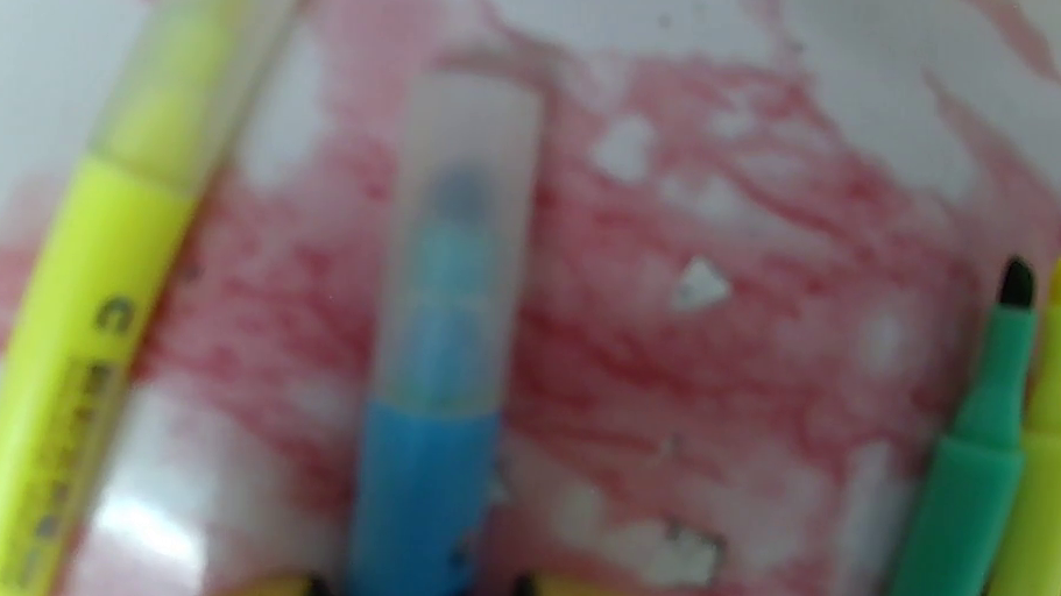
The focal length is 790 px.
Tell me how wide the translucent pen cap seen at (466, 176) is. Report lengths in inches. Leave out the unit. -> 0.6
